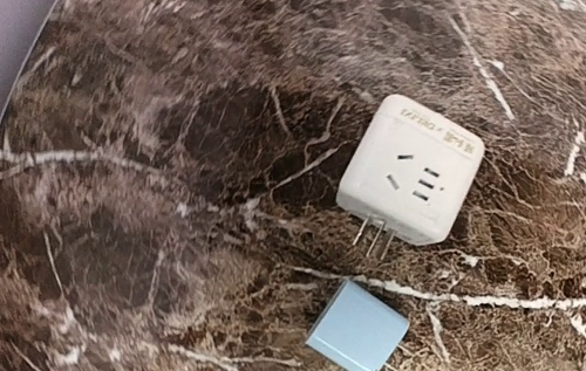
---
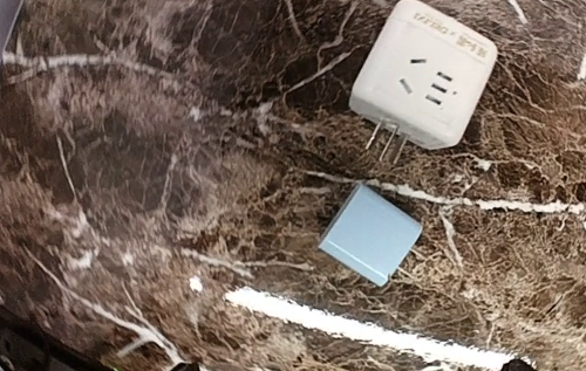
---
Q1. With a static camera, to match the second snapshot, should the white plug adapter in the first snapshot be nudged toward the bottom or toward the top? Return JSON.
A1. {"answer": "toward the top"}

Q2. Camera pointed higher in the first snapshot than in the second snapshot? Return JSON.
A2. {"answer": "yes"}

